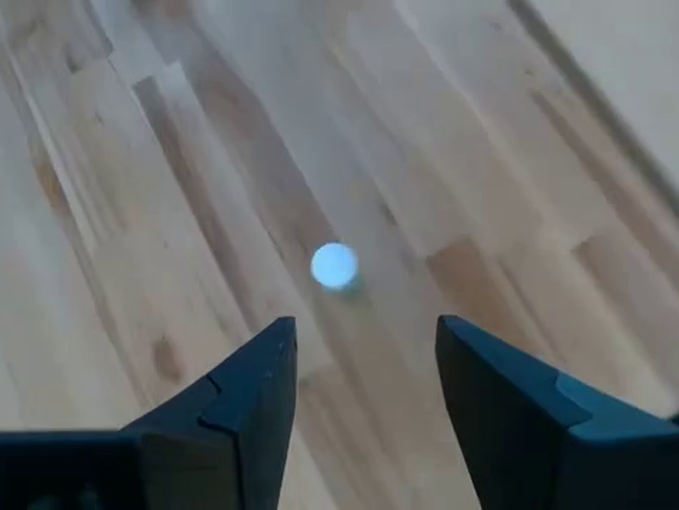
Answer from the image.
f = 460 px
Input: Measure the width of the white cap at (335,262) from the image. In m, please. Use a full sentence.
Output: A grasp on the white cap at (335,262) requires a jaw opening of about 0.027 m.
